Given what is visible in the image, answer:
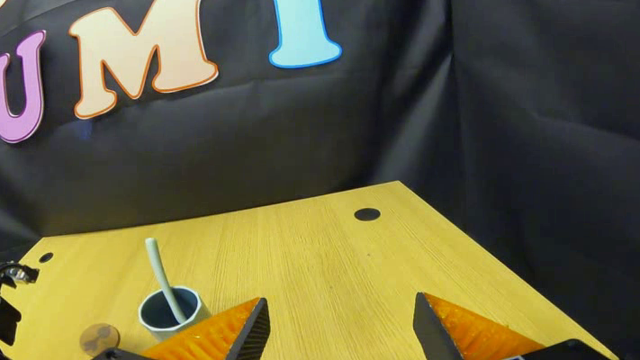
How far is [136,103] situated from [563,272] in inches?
42.63

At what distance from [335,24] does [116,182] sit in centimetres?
67.3

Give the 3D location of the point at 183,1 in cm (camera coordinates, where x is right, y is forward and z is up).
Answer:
(-31.8, 48.8, 45.8)

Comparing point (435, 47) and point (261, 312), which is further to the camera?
point (435, 47)

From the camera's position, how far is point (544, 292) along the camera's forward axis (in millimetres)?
539

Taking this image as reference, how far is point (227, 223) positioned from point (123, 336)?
0.37 m

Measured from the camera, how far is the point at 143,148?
1.901 feet

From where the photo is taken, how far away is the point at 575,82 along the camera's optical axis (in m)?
0.38

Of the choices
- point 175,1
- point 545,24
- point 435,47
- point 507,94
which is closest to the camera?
point 545,24

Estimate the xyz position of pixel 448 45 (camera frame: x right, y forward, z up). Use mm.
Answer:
(345, 661, 419)

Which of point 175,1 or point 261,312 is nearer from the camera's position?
point 261,312

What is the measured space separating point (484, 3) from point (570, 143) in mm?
435

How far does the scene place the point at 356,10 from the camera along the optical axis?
58.9cm

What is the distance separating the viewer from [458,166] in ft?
2.58

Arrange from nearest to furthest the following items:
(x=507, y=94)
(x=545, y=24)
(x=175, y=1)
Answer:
(x=545, y=24) < (x=175, y=1) < (x=507, y=94)

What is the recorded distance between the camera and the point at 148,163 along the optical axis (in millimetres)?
595

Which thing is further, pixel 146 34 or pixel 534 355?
pixel 146 34

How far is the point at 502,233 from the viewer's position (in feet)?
2.22

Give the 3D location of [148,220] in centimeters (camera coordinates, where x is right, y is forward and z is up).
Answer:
(-43.7, 64.6, -11.6)

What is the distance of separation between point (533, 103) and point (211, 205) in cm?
79.8

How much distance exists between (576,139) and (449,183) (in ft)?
1.39

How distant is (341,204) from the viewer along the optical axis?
0.66 meters

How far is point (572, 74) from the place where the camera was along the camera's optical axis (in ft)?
1.23
